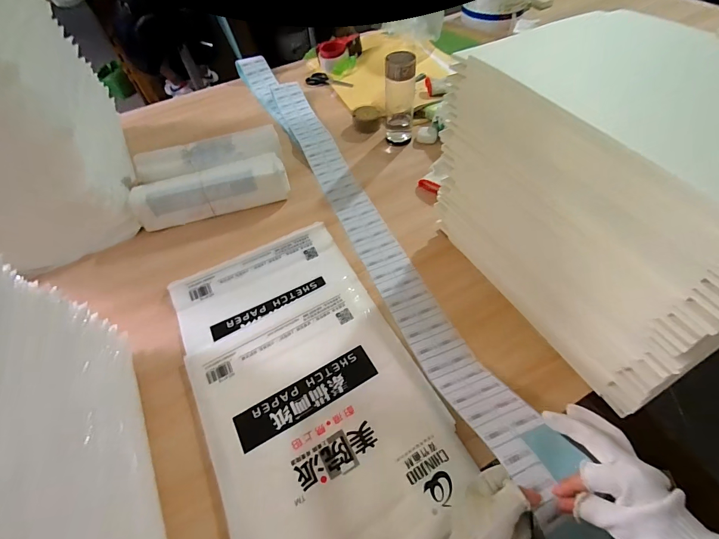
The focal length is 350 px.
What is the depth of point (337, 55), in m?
1.065
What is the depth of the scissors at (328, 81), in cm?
106.4
